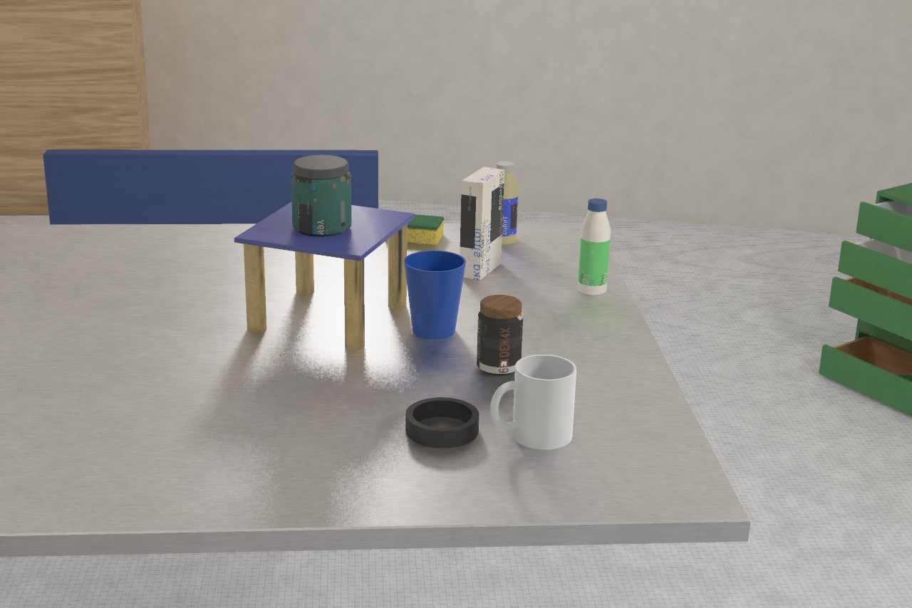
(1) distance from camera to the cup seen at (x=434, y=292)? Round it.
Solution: ~188 cm
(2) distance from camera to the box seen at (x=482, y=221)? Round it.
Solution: ~211 cm
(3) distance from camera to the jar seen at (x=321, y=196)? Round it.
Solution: ~185 cm
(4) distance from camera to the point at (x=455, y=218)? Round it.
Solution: ~437 cm
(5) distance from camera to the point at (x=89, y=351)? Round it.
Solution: ~186 cm
